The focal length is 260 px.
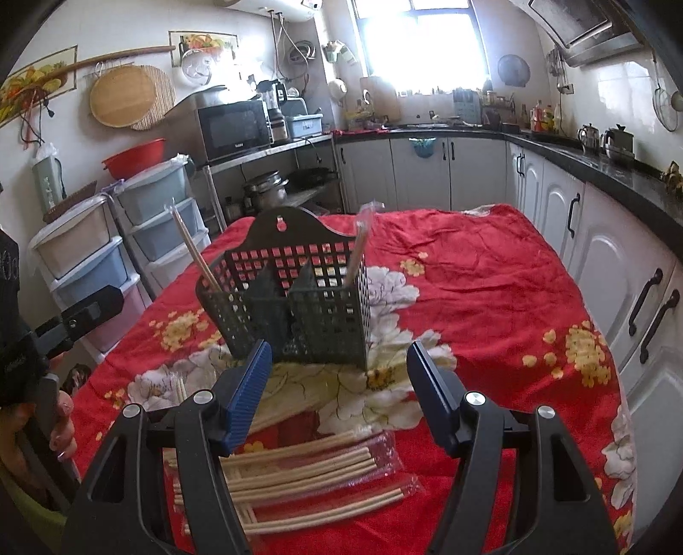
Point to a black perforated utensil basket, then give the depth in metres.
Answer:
[294, 306], 0.241 metres

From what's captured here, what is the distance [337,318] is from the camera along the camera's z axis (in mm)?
240

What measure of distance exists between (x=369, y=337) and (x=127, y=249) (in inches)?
38.45

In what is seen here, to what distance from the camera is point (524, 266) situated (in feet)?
1.115

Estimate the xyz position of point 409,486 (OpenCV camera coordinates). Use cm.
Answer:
(5.6, 16.4, 15.5)

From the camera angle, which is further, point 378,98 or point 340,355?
point 378,98

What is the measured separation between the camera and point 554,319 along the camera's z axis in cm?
24.3

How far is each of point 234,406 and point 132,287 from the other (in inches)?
39.10

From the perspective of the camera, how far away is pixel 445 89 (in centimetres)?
167.3

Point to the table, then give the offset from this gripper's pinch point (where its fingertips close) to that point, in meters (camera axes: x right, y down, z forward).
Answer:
(490, 306), offset (0.193, -0.003, 0.166)

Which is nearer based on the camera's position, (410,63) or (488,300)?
(488,300)

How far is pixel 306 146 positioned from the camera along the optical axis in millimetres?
1895

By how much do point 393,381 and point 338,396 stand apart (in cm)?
5.7

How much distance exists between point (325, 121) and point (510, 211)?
194.9 centimetres

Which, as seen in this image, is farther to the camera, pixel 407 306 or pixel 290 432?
pixel 407 306

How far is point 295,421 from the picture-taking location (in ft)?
0.741

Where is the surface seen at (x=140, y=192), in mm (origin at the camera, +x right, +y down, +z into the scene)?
(-711, -317, 698)

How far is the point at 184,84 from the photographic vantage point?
975 millimetres

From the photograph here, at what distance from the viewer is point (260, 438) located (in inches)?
8.35
